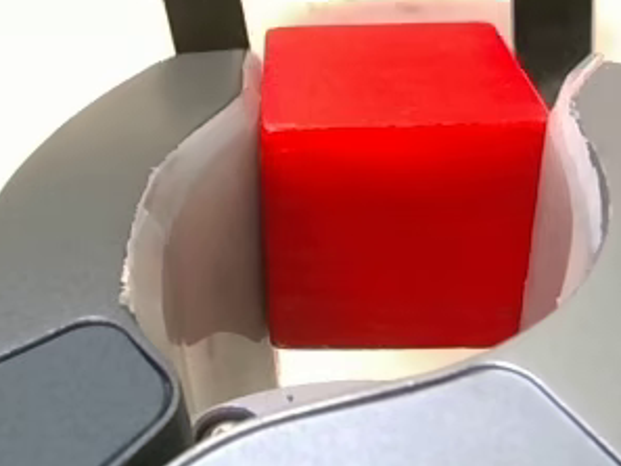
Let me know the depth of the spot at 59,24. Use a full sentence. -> The camera sees the spot at 59,24 at a depth of 18.7 centimeters.
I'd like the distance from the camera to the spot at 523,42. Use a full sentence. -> Measured from the camera, the spot at 523,42 is 19.1 centimeters away.
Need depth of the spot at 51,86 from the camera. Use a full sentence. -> The distance between the lens and the spot at 51,86 is 19.7 centimeters.
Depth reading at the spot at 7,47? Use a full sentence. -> By my estimate, the spot at 7,47 is 19.1 centimeters from the camera.
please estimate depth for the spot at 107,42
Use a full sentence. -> The camera sees the spot at 107,42 at a depth of 19.0 centimeters.
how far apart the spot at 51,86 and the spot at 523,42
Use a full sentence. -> The distance separating the spot at 51,86 and the spot at 523,42 is roughly 11.5 centimeters.
